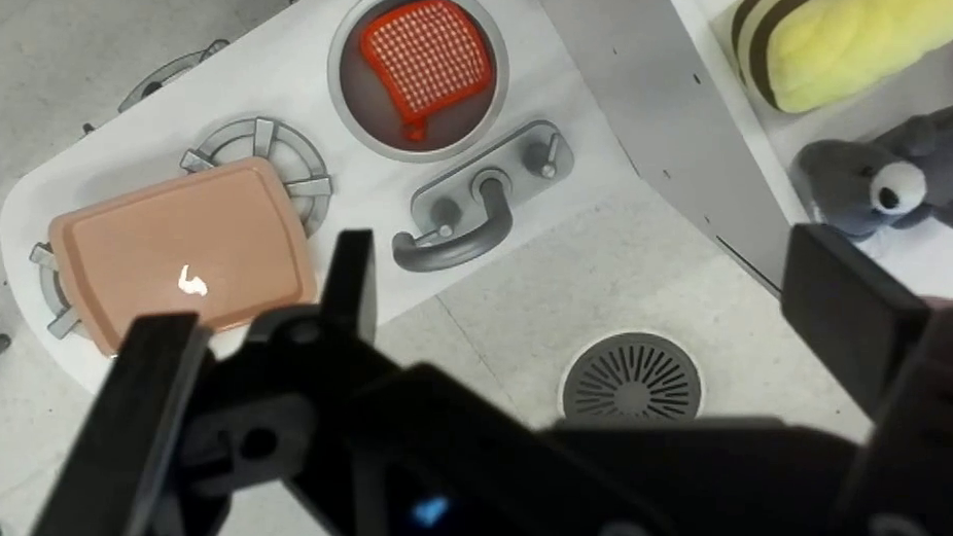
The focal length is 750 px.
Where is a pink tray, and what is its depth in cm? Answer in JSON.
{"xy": [191, 248], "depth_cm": 68.7}
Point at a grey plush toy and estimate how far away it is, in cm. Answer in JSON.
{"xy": [901, 177], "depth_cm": 27.6}
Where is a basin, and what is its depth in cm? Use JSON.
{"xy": [352, 103], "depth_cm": 69.1}
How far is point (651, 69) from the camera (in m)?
0.400
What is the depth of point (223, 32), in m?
1.088
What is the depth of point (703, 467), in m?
0.089
